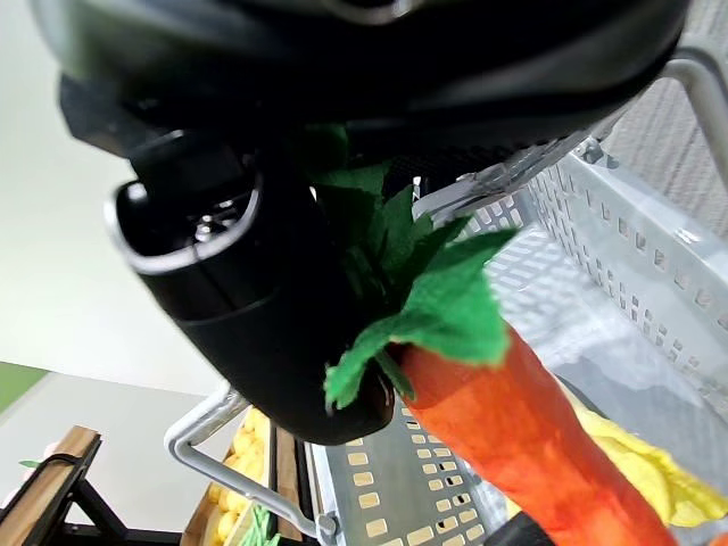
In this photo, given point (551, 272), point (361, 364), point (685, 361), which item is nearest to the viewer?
point (361, 364)

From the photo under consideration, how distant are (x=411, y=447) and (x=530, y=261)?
10.72 inches

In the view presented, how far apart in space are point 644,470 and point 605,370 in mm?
91

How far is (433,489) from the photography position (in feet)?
1.031

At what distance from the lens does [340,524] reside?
0.240 meters

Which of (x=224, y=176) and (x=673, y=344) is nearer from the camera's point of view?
(x=224, y=176)

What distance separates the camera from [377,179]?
2.69 inches

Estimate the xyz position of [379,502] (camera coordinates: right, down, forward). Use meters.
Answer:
(0.012, 0.170, 0.267)

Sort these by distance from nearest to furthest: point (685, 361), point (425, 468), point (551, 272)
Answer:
1. point (685, 361)
2. point (425, 468)
3. point (551, 272)

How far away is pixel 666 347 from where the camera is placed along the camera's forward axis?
269mm

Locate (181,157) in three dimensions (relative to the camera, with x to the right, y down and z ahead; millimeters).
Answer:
(-28, -19, 53)

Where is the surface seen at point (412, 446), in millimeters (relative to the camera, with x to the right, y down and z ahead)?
(47, 158, 333)

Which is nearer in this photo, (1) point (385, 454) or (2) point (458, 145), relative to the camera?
(2) point (458, 145)

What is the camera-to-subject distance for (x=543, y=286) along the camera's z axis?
403 mm

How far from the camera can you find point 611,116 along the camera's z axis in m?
0.058

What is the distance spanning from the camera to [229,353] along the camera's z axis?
0.214 ft

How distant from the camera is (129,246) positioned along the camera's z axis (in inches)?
2.15

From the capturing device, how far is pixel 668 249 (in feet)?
0.615

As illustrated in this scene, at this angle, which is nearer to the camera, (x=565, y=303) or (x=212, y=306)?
(x=212, y=306)

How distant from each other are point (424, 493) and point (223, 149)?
33.2cm

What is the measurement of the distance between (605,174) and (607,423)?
0.205m

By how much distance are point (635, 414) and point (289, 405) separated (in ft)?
1.088
